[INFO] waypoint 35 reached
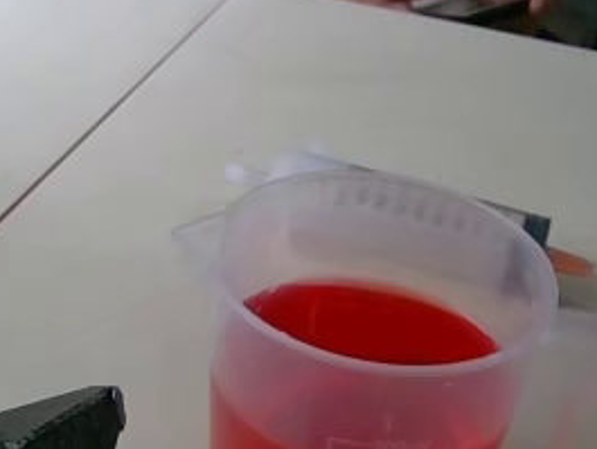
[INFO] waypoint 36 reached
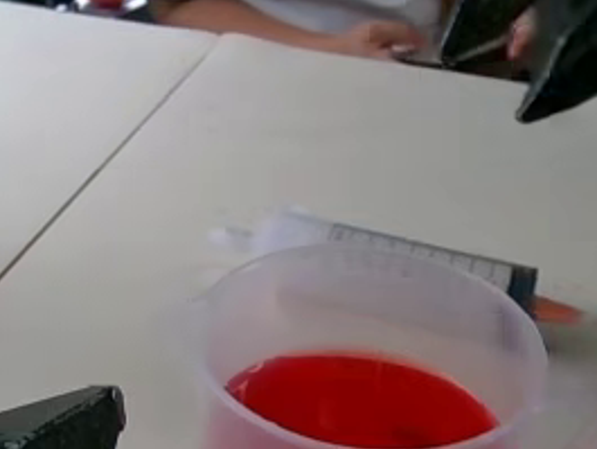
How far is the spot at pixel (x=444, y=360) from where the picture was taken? 27.3 cm.
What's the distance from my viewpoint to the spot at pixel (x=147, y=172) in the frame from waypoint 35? 47.1 cm.
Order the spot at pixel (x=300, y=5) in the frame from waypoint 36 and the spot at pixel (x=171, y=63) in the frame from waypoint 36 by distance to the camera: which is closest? The spot at pixel (x=171, y=63) in the frame from waypoint 36.
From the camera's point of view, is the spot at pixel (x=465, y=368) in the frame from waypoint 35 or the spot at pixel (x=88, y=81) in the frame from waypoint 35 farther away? The spot at pixel (x=88, y=81) in the frame from waypoint 35.
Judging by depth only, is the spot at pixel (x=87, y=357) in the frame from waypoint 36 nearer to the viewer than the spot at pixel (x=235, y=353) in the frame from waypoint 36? No.
